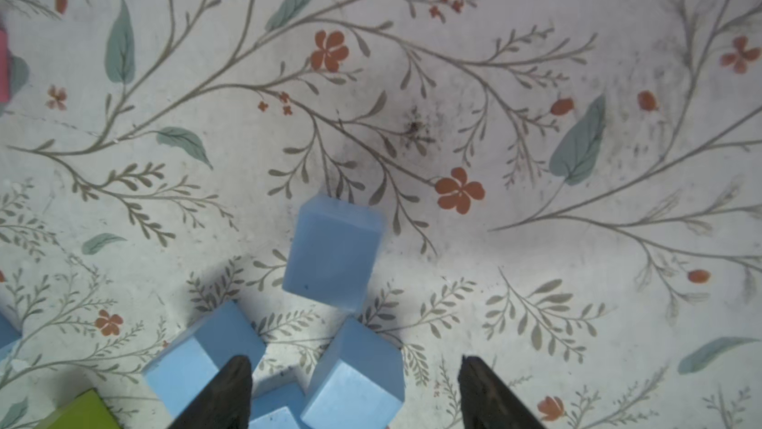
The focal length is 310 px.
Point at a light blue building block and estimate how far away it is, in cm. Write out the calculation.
Position in the image: (339, 228)
Endpoints: (293, 241), (373, 263)
Span in pixels = sqrt((373 - 293)**2 + (263 - 241)**2) = 83 px
Actual span ~ 2.9 cm
Depth = focal length * actual span / span in pixels = 310 * 2.9 / 83 = 10.8 cm
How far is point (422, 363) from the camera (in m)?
0.14
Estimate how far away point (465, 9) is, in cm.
11.9
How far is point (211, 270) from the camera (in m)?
0.15
